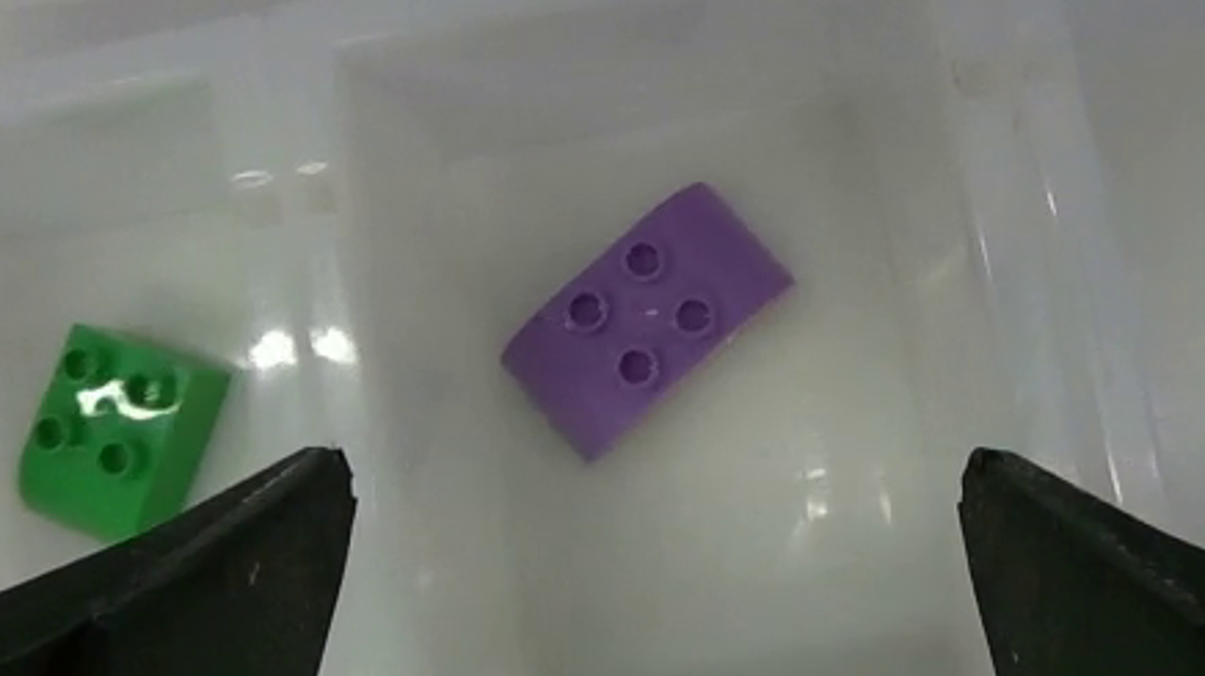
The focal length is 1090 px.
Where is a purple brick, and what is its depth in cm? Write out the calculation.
Pixel: (687, 277)
Opposite edges: (541, 407), (743, 227)
Apparent span = √((743 − 541)² + (407 − 227)²) = 271 px
Actual span ≈ 5.9 cm
Distance from the camera = focal length × actual span ÷ apparent span = 1090 × 5.9 ÷ 271 = 23.7 cm
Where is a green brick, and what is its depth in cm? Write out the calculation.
Pixel: (128, 406)
Opposite edges: (83, 527), (153, 344)
Apparent span = √((153 − 83)² + (527 − 344)²) = 196 px
Actual span ≈ 4.3 cm
Distance from the camera = focal length × actual span ÷ apparent span = 1090 × 4.3 ÷ 196 = 23.9 cm
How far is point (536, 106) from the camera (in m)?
0.230
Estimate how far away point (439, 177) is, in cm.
24.5
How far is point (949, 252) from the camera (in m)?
0.186
